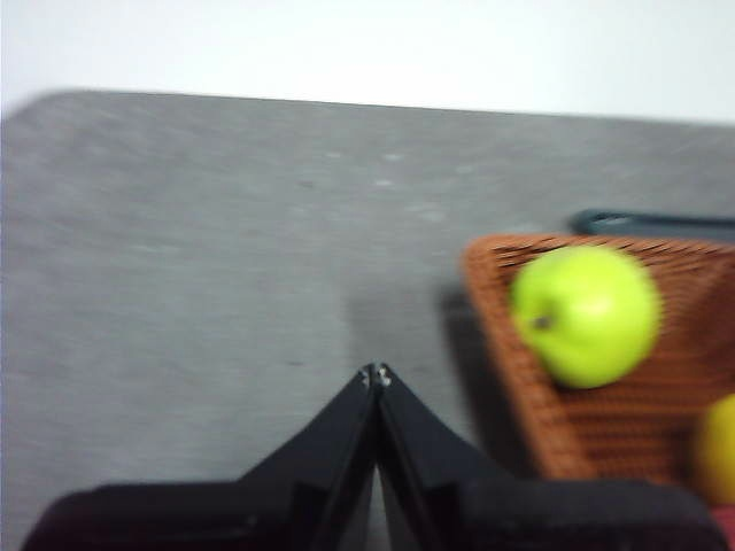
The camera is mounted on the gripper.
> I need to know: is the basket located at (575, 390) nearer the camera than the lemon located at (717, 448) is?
No.
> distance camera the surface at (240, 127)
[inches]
23.9 inches or so.
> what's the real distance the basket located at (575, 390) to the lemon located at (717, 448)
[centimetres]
About 7.2 centimetres.
